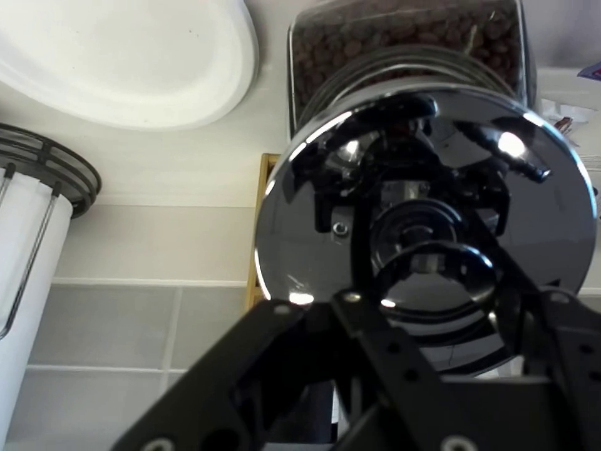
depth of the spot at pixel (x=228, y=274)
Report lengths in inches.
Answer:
About 22.9 inches
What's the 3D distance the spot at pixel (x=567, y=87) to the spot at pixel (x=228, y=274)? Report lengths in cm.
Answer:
About 41.8 centimetres
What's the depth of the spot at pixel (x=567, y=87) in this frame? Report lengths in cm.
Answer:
About 36.2 centimetres
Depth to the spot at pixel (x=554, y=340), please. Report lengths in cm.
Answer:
About 9.4 centimetres
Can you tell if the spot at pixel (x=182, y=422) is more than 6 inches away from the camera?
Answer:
Nope
